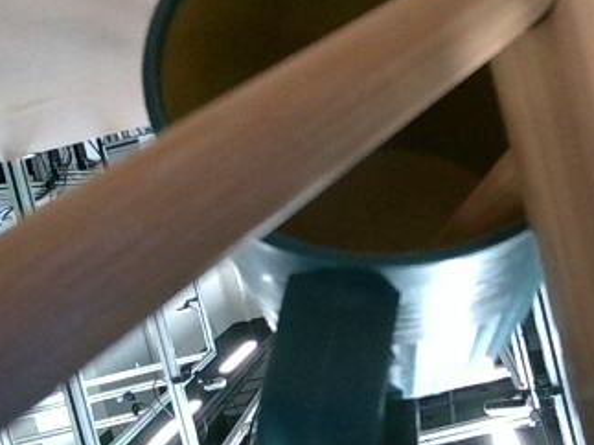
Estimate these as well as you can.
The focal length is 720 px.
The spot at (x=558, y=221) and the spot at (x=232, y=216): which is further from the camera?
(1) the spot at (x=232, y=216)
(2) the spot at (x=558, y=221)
2

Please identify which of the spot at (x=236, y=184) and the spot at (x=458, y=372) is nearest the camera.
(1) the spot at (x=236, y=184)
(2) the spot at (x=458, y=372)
1

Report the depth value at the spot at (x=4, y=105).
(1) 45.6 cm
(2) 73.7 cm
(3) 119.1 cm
3

